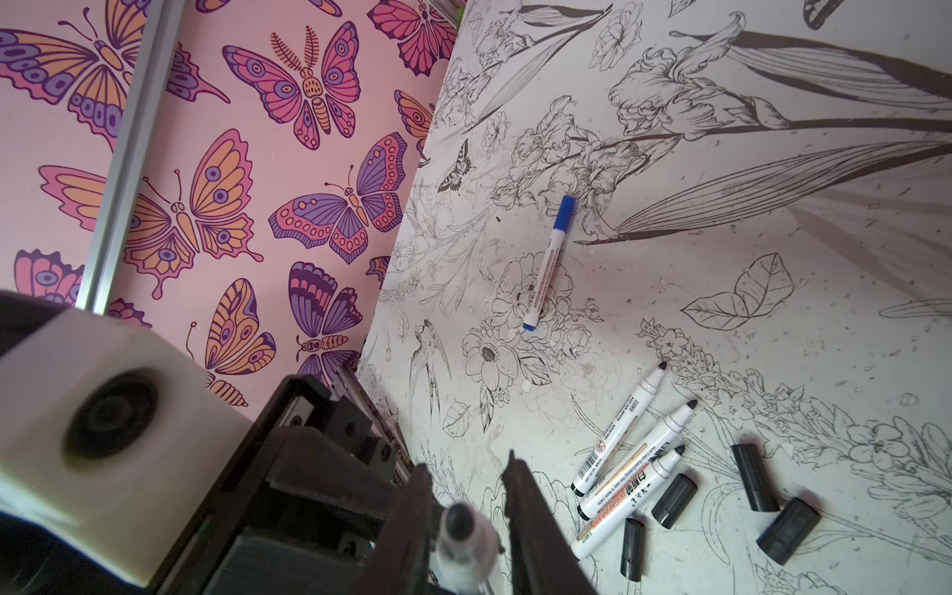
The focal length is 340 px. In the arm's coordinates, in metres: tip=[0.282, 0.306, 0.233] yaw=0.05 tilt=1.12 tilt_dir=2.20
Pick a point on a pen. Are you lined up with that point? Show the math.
Pen: at (639, 399)
Where the gripper would land if lowered straight down: (704, 452)
Gap right in the image ≈ -0.031 m
Gap up in the image ≈ 0.034 m
Image right, in the arm's axes = (cos(yaw), sin(yaw)) = (cos(0.05), sin(0.05)) = (0.999, 0.050)
Image up, in the arm's axes = (-sin(yaw), cos(yaw)) = (-0.050, 0.999)
Move = gap right · image right + gap up · image up = -0.031 · (0.999, 0.050) + 0.034 · (-0.050, 0.999) = (-0.033, 0.032) m
Target = tip + move = (0.282, 0.306) + (-0.033, 0.032) = (0.249, 0.338) m
Distance to move = √((-0.033)² + 0.032²) = 0.046 m
Lined up (within 0.02 m)? 0.046 ≥ 0.02, so no
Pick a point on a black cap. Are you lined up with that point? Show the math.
Black cap: at (798, 519)
Where the gripper would land if lowered straight down: (704, 452)
Gap right in the image ≈ 0.041 m
Gap up in the image ≈ -0.030 m
Image right, in the arm's axes = (cos(yaw), sin(yaw)) = (cos(0.05), sin(0.05)) = (0.999, 0.050)
Image up, in the arm's axes = (-sin(yaw), cos(yaw)) = (-0.050, 0.999)
Move = gap right · image right + gap up · image up = 0.041 · (0.999, 0.050) + (-0.030) · (-0.050, 0.999) = (0.042, -0.028) m
Target = tip + move = (0.282, 0.306) + (0.042, -0.028) = (0.324, 0.278) m
Distance to move = √(0.042² + (-0.028)²) = 0.050 m
Lined up (within 0.02 m)? 0.050 ≥ 0.02, so no
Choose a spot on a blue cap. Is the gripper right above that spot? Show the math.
Blue cap: at (566, 207)
Where the gripper would land if lowered straight down: (704, 452)
Gap right in the image ≈ -0.067 m
Gap up in the image ≈ 0.215 m
Image right, in the arm's axes = (cos(yaw), sin(yaw)) = (cos(0.05), sin(0.05)) = (0.999, 0.050)
Image up, in the arm's axes = (-sin(yaw), cos(yaw)) = (-0.050, 0.999)
Move = gap right · image right + gap up · image up = -0.067 · (0.999, 0.050) + 0.215 · (-0.050, 0.999) = (-0.078, 0.211) m
Target = tip + move = (0.282, 0.306) + (-0.078, 0.211) = (0.204, 0.517) m
Distance to move = √((-0.078)² + 0.211²) = 0.225 m
Lined up (within 0.02 m)? 0.225 ≥ 0.02, so no
